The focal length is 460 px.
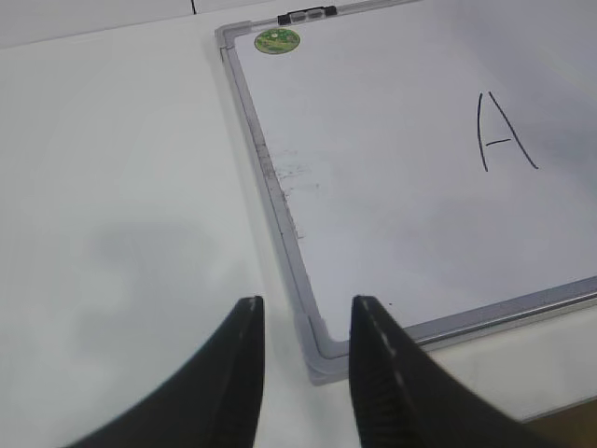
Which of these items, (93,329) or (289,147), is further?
(289,147)

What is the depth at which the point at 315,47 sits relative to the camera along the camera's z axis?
553 millimetres

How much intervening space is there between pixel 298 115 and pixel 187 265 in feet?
0.65

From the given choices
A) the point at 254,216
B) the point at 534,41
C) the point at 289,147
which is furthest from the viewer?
the point at 534,41

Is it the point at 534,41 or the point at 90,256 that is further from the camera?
the point at 534,41

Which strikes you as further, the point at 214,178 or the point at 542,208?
the point at 214,178

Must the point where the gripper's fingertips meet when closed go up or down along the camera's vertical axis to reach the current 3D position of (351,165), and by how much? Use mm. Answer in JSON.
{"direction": "up", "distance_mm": 76}

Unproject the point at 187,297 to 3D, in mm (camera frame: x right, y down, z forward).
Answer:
(-86, 68, 356)

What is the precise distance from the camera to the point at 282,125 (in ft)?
1.54

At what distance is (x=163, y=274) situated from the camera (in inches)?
14.56

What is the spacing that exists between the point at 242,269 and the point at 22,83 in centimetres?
38.4

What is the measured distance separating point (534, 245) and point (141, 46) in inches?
19.65

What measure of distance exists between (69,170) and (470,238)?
1.232 feet

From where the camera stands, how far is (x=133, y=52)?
0.57 metres

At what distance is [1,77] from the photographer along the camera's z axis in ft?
1.82

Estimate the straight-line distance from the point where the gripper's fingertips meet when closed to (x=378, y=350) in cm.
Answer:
3.4

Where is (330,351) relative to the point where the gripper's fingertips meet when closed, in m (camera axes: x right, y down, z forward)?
(0.020, 0.064, 0.202)

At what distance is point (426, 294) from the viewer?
345 mm

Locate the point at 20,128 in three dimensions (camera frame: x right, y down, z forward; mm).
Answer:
(-296, -86, 494)

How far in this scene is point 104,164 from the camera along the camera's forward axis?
45.2 centimetres

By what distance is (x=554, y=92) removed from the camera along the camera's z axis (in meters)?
0.47

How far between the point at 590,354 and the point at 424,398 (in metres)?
0.31

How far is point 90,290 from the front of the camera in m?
0.36

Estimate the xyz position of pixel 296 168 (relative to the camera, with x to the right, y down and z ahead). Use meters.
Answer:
(-0.002, -0.038, 0.432)

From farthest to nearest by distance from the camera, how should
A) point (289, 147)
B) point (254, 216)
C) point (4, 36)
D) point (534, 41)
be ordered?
point (4, 36) → point (534, 41) → point (289, 147) → point (254, 216)

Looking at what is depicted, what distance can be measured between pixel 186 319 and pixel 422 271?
18.4cm

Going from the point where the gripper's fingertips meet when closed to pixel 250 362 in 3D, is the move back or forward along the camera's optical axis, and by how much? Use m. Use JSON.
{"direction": "back", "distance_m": 0.027}
